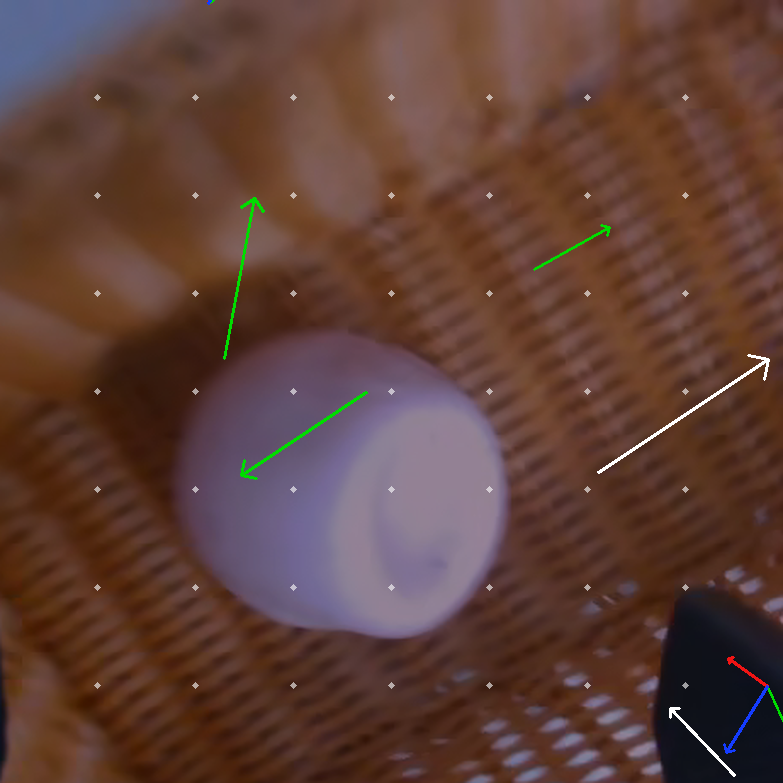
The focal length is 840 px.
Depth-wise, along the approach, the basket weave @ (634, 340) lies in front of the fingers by 12 cm.
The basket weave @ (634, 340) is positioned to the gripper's right.
